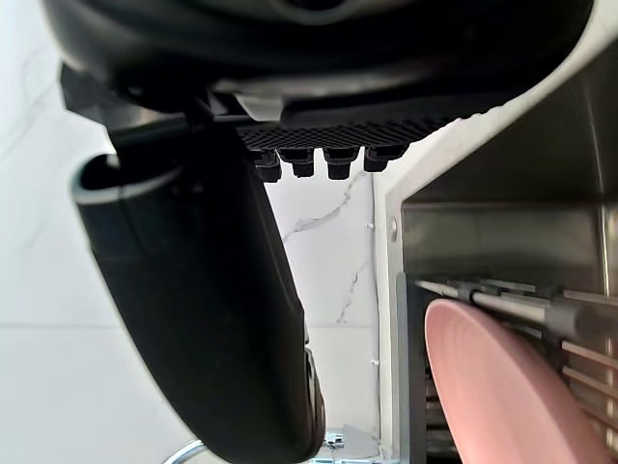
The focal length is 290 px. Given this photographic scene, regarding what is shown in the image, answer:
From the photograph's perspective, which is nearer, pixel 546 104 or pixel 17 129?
pixel 546 104

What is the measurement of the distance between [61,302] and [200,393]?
1.778 ft

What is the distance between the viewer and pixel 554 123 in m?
0.16

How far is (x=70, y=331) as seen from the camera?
45.1cm

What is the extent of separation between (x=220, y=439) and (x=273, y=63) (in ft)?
0.25

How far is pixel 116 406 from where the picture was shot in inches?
17.62

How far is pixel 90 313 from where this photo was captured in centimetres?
45.2

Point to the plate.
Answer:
[502,388]

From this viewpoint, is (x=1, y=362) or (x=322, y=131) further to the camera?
(x=1, y=362)

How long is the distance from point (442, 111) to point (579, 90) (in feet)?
0.45

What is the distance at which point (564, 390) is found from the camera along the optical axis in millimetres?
123

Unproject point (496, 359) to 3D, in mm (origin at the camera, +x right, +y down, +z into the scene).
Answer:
(98, 65, 156)

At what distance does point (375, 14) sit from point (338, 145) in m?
0.04

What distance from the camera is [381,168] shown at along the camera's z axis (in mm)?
122

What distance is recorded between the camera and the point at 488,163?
20.9cm

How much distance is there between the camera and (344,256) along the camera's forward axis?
0.47 meters

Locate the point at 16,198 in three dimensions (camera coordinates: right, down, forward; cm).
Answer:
(-47.1, -6.2, 45.8)

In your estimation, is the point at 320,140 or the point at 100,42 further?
the point at 320,140
